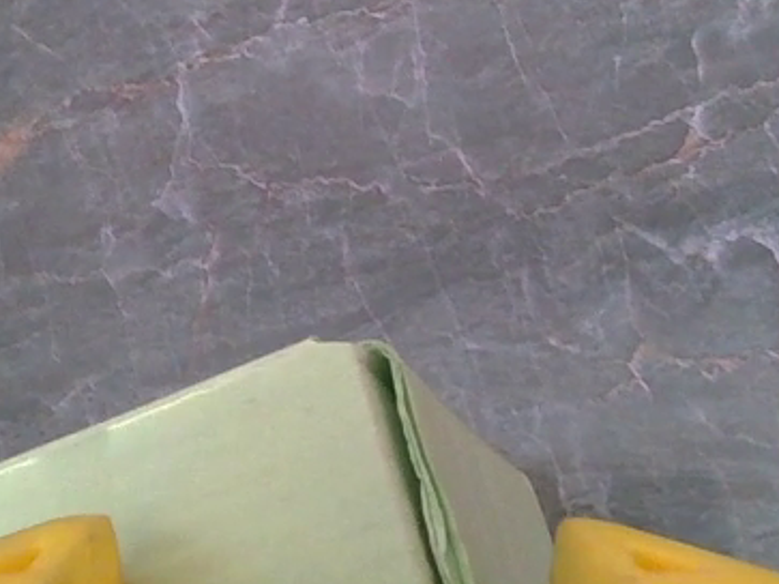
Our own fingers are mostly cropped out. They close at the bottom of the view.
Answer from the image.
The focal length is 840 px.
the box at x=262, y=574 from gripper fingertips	0.009 m
